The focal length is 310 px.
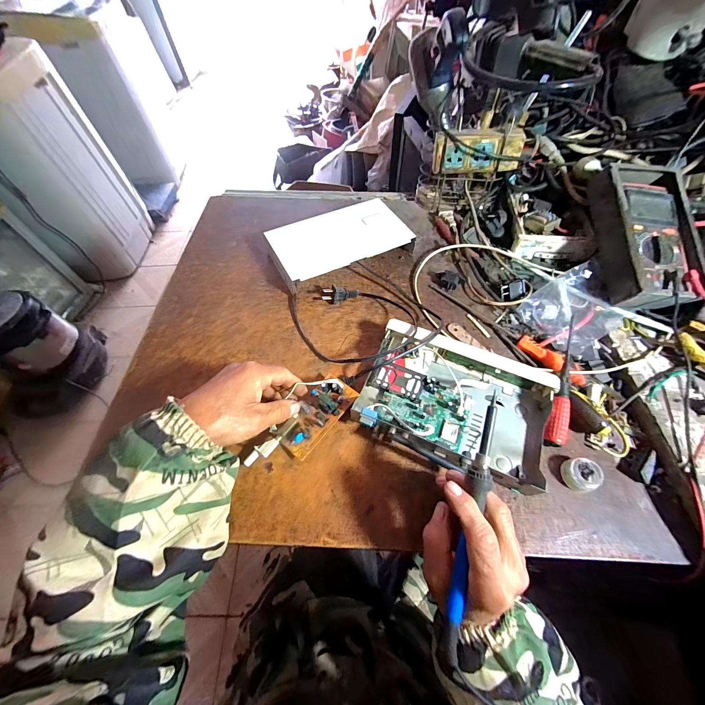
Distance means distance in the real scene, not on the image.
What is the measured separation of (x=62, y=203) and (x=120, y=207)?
30.6 centimetres

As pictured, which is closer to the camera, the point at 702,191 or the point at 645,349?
the point at 645,349

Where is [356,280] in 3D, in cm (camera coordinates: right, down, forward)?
(0.7, -11.9, 51.4)

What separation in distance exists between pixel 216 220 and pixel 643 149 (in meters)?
0.81

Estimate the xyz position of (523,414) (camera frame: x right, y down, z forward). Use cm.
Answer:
(21.5, 7.8, 39.2)

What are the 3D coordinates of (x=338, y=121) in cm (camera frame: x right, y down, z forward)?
(-10.4, -170.1, 229.4)

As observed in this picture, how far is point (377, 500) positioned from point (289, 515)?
0.10 metres

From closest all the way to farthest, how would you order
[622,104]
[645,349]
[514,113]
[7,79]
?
[645,349], [514,113], [622,104], [7,79]

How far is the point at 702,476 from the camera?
331mm

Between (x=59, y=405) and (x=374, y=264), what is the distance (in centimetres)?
141.8

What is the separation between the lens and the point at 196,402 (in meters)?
0.29

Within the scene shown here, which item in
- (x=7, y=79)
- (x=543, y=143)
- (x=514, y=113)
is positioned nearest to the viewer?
(x=514, y=113)

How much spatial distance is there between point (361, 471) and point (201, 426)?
0.581 ft

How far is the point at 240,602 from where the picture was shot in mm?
945

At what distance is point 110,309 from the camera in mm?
1542

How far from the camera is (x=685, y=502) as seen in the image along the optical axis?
33.0 cm

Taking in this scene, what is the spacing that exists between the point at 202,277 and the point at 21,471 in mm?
1293

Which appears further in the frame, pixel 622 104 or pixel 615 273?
pixel 622 104

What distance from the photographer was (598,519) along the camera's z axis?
0.33 meters

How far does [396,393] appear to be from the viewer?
1.287 feet

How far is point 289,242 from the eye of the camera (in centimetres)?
50.7

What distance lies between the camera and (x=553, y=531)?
327 mm
